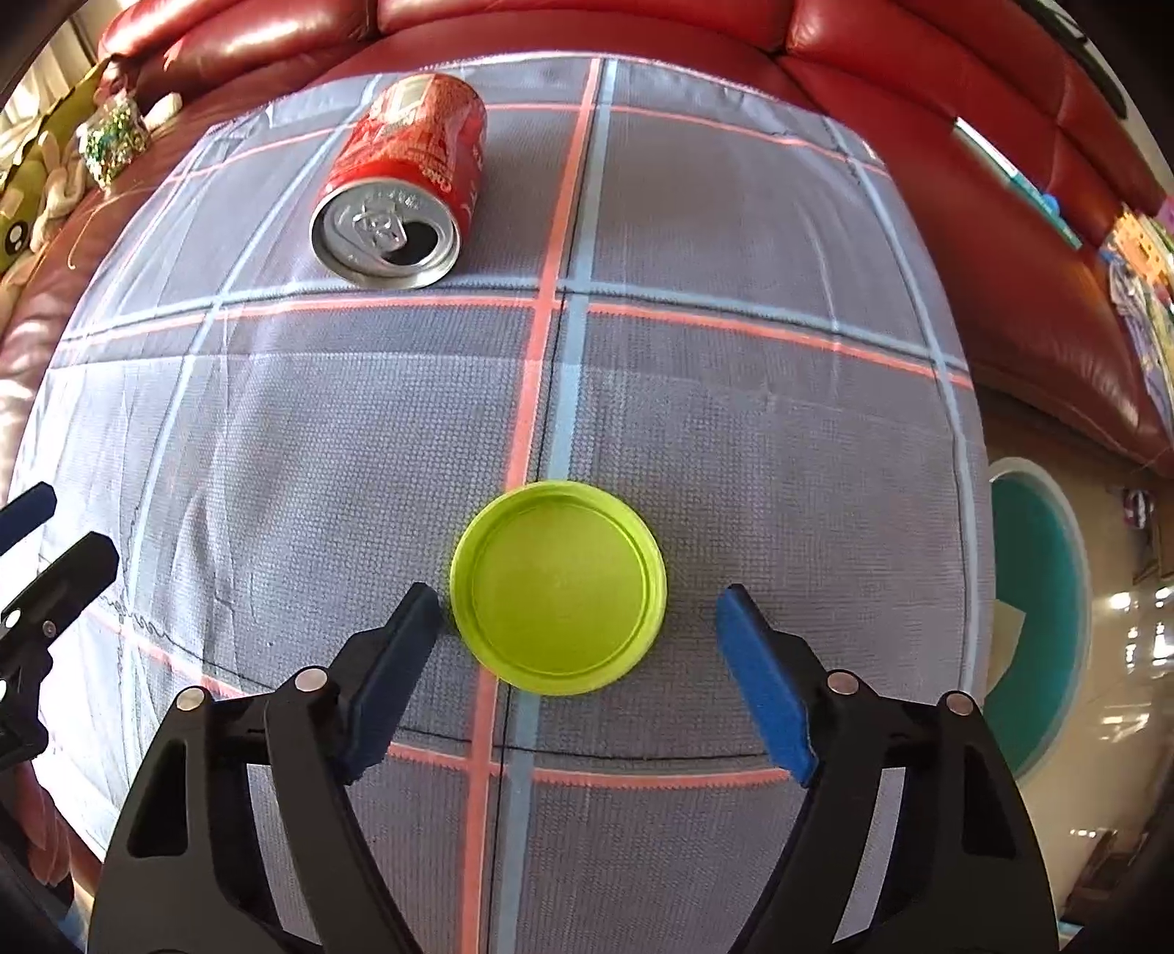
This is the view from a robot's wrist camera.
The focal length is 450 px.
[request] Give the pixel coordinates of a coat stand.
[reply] Not in view.
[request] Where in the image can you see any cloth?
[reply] x=771, y=439
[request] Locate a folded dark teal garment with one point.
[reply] No folded dark teal garment visible.
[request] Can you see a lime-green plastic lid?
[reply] Yes.
